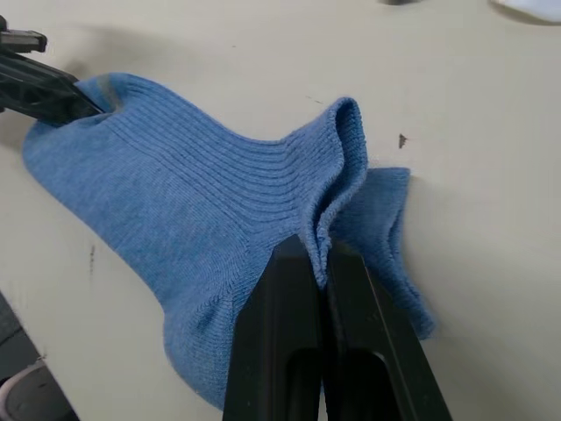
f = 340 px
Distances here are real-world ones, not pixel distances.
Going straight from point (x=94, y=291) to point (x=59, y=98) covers 113 mm.
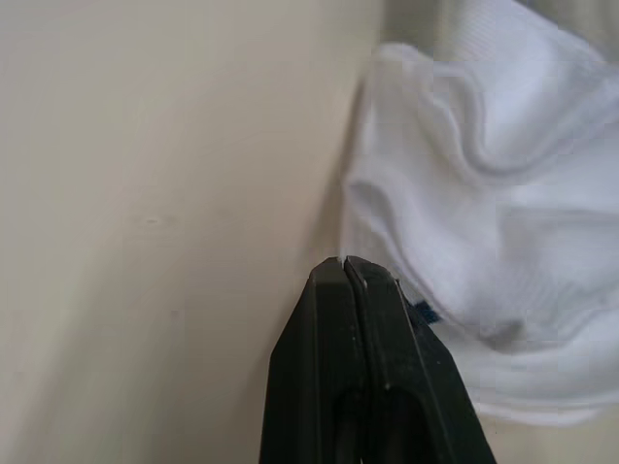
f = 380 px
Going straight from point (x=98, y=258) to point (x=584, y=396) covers 131 mm.
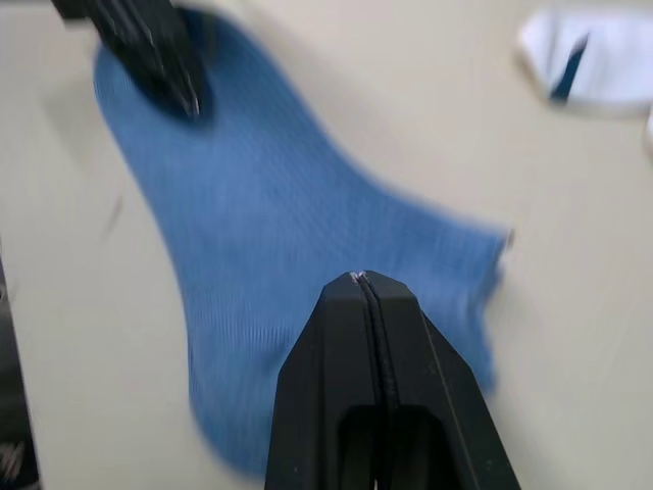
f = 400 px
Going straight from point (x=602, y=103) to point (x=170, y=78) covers 198 mm.
